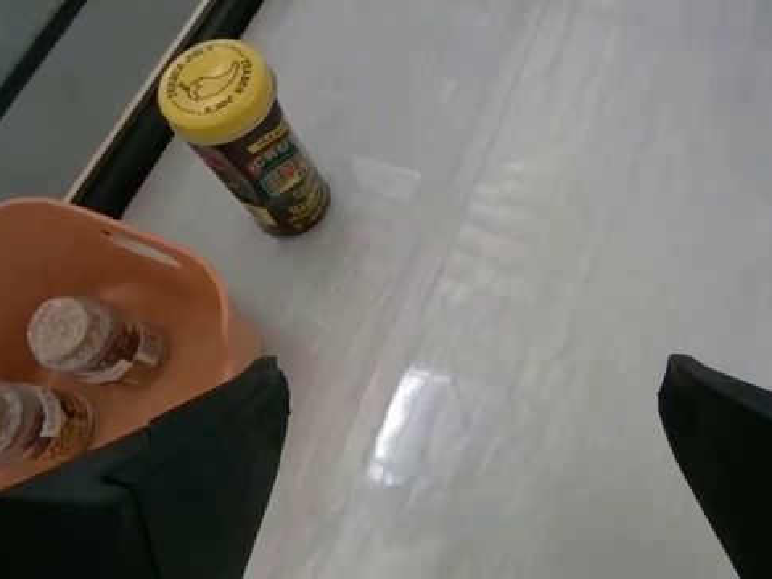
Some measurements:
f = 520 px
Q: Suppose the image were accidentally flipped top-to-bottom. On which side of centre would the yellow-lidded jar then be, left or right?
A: left
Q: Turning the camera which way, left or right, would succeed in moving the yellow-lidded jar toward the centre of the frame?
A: left
